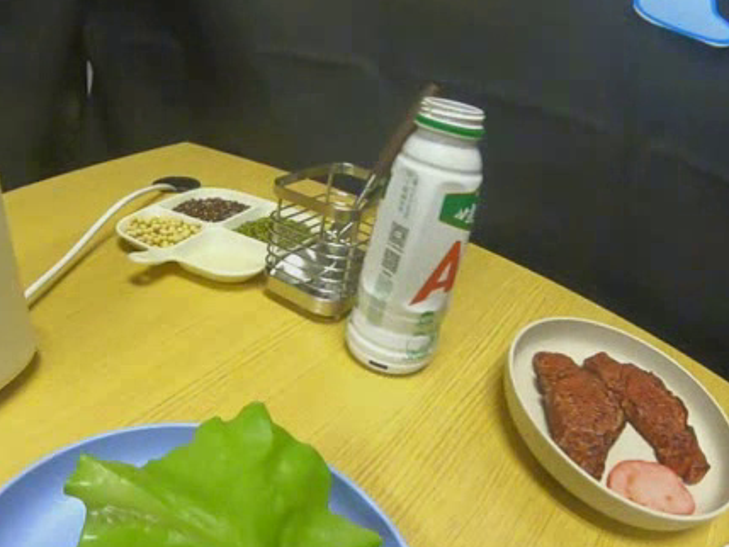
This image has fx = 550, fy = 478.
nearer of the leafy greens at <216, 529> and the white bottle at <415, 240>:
The leafy greens.
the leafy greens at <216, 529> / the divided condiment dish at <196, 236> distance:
370 mm.
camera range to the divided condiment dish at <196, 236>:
471 mm.
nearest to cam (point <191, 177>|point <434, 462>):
Point <434, 462>.
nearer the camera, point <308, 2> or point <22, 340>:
Point <22, 340>.
